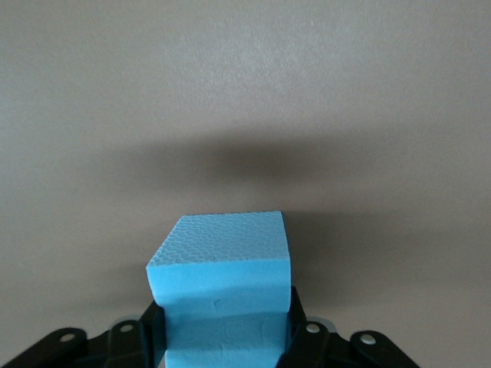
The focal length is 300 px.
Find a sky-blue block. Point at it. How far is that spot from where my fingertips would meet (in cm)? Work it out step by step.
Where the fingertips would meet: at (229, 299), depth ~ 16.4 cm
Sky-blue block: at (219, 271), depth ~ 12.4 cm
Forward = object depth - fingertip depth = 12.4 - 16.4 = -4.0 cm
Right of the fingertips ~ -0.2 cm
Down from the fingertips ~ -2.7 cm
Total distance = sqrt(forward**2 + right**2 + down**2) = sqrt((-4.0)**2 + (-0.2)**2 + (-2.7)**2) = 4.8 cm
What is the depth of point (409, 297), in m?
0.177
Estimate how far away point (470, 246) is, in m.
0.167
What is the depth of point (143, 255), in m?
0.177
